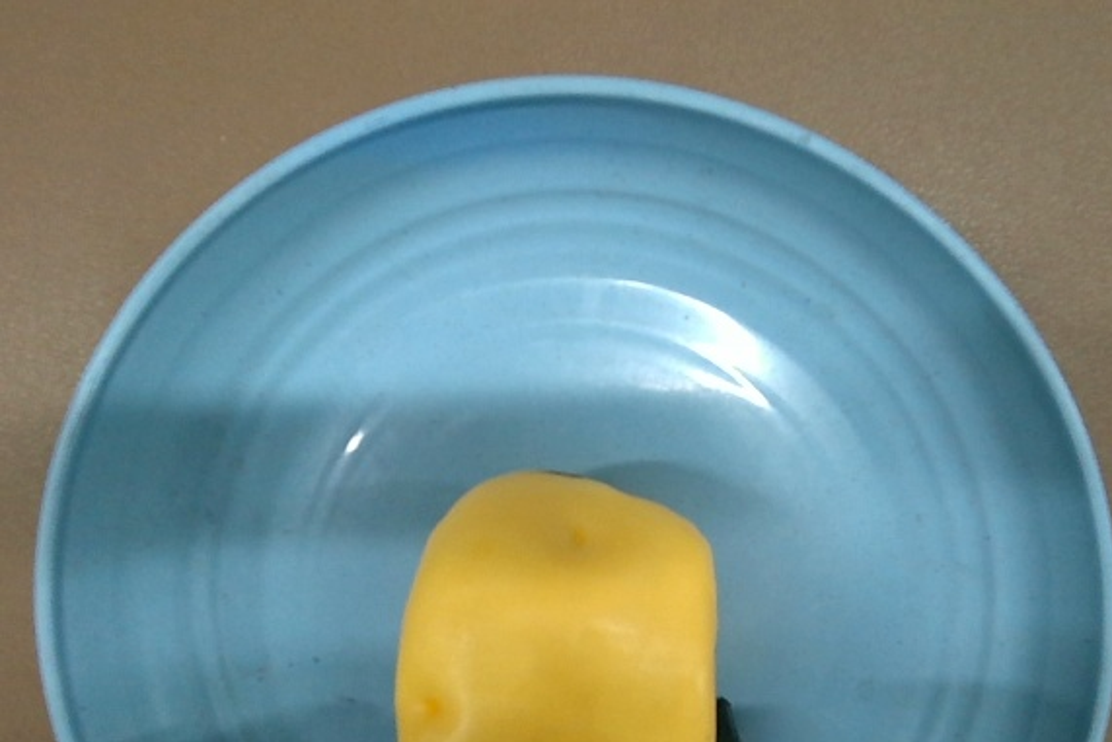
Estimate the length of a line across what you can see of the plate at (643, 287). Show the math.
Real size ≈ 18.3 cm
Opposite edges: (56, 456), (1103, 487)
Size in the image = sqrt((1103 - 56)^2 + (487 - 456)^2) = 1047 px
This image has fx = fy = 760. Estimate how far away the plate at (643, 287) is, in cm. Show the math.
Distance = focal length * real size / size in the image = 760 * 18.3 / 1047 = 13.3 cm
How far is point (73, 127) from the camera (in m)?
0.151
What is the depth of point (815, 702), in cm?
15.6
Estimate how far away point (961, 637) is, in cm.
14.9
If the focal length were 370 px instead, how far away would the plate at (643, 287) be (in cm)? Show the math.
Distance = focal length * real size / size in the image = 370 * 18.3 / 1047 = 6.5 cm
